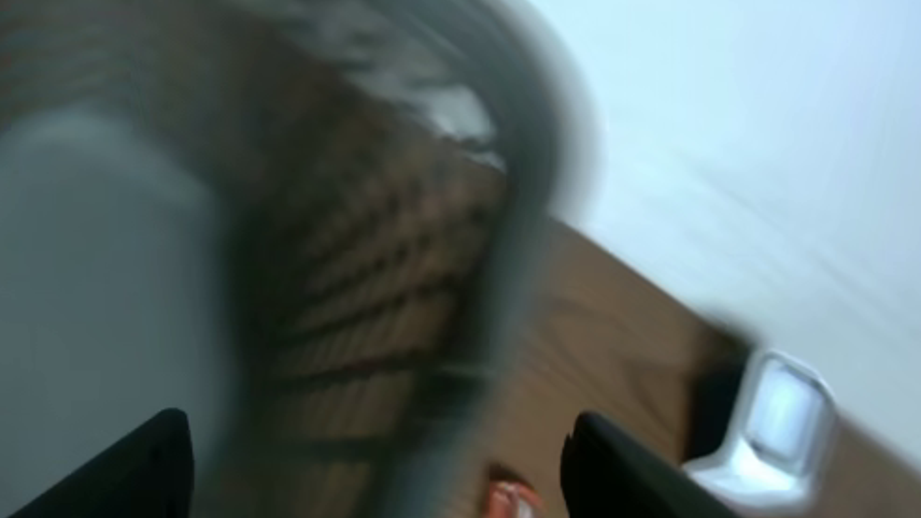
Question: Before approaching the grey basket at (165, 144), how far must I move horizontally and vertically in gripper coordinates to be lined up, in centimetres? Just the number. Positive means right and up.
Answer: -14.2, -5.7

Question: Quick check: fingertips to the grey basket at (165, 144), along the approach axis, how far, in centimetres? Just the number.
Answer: 32.3

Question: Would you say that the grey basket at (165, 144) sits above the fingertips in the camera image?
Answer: yes

